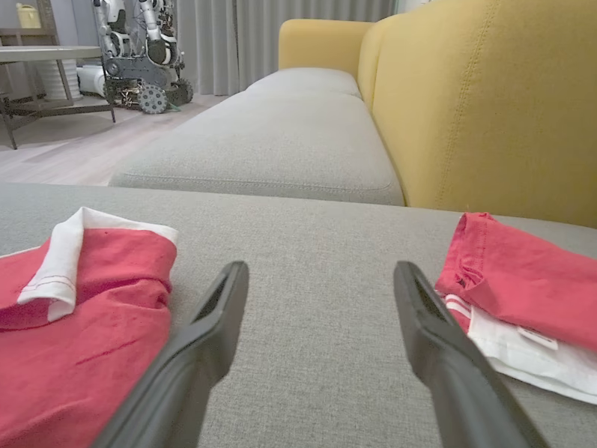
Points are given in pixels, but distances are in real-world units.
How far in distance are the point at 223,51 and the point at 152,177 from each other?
3.263 metres

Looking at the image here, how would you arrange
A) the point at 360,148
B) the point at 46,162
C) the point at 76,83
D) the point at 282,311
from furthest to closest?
the point at 76,83 > the point at 46,162 > the point at 360,148 > the point at 282,311

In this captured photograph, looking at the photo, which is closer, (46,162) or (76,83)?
(46,162)

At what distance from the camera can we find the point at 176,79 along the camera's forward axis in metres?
3.055

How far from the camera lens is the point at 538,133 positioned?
0.521 meters

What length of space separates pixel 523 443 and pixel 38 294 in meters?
0.216

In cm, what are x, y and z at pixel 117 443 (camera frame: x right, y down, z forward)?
(-2.9, 3.6, 5.9)

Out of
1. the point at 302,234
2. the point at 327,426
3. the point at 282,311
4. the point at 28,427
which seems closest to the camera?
the point at 28,427

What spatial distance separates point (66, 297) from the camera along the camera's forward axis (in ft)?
0.650

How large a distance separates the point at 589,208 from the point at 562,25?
0.282 m

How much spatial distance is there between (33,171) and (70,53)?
748 millimetres

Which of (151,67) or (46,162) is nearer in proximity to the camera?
(46,162)

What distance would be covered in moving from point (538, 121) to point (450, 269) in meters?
0.344

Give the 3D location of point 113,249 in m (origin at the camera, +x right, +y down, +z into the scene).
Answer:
(-0.122, 0.017, 0.249)

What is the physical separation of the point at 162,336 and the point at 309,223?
0.224 metres

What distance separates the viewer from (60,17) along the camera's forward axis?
335.5 cm

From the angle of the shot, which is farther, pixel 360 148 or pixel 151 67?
pixel 151 67

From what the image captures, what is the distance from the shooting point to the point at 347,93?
168.5 centimetres

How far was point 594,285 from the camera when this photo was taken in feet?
0.877

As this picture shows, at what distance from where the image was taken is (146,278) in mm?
239

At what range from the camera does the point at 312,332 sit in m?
0.253

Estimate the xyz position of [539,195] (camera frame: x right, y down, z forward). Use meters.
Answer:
(0.379, -0.044, 0.563)

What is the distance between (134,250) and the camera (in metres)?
0.251
